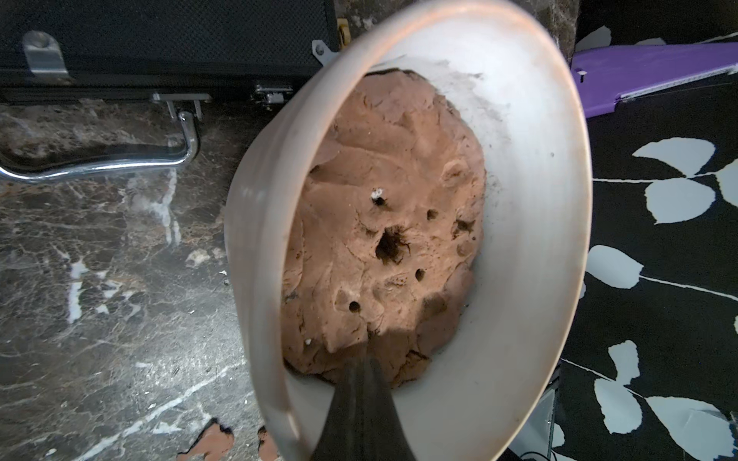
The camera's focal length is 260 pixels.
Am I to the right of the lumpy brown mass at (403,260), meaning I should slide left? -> no
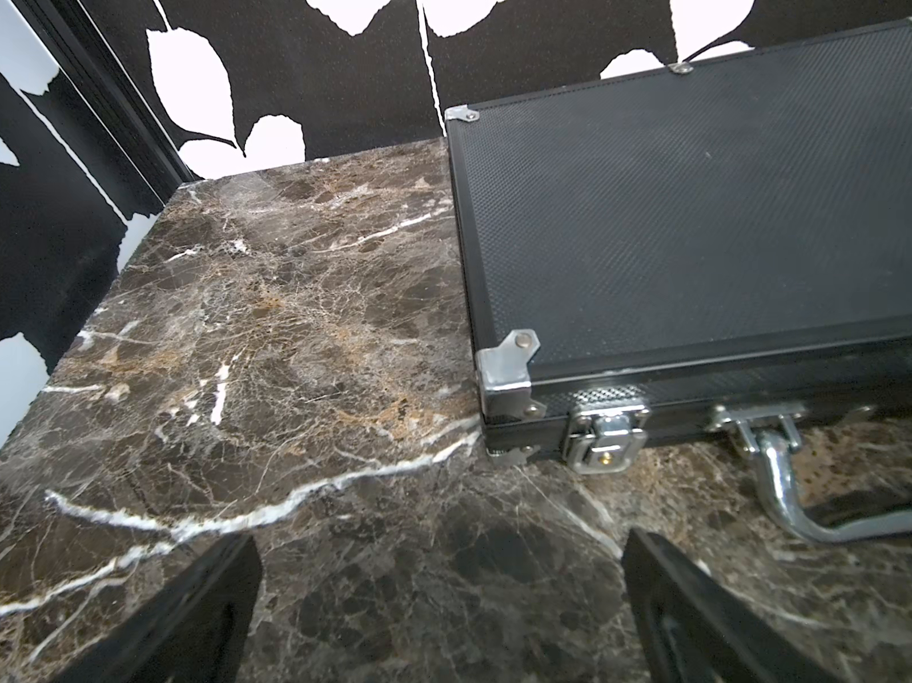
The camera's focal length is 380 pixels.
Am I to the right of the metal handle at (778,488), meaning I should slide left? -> no
